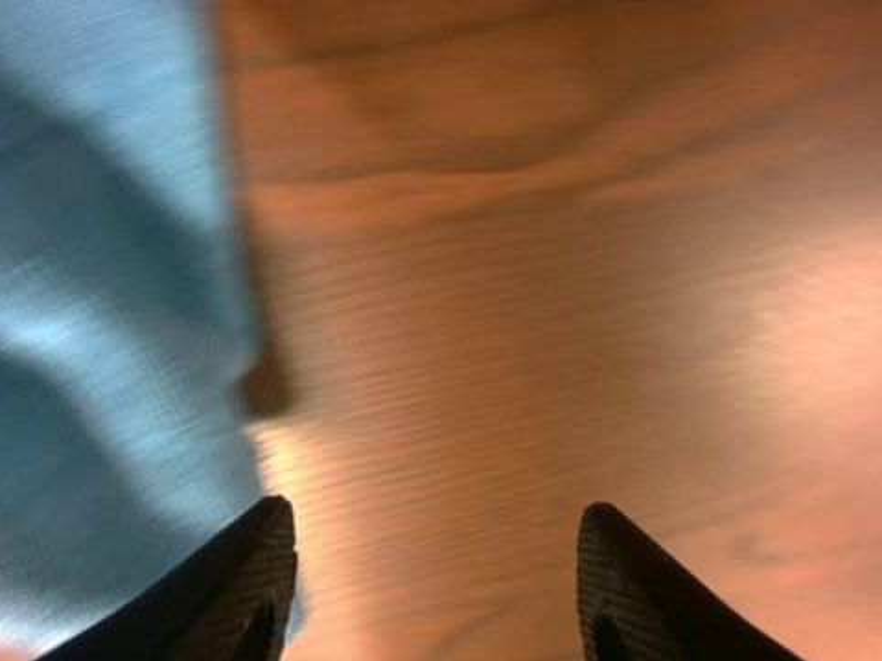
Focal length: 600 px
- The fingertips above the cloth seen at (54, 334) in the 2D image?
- No.
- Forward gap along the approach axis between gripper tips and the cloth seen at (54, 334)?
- The cloth seen at (54, 334) is 7.1 cm ahead.
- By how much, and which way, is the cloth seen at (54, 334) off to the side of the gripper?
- 10.2 cm left, roughly.
